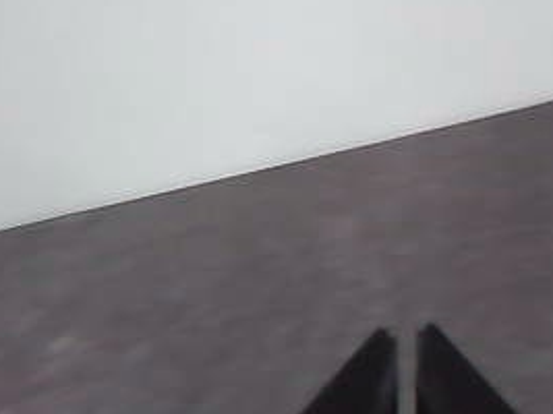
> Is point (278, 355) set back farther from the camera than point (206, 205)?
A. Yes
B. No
B
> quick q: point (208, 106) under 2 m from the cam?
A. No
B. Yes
B
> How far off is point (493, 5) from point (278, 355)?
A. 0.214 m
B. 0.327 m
B
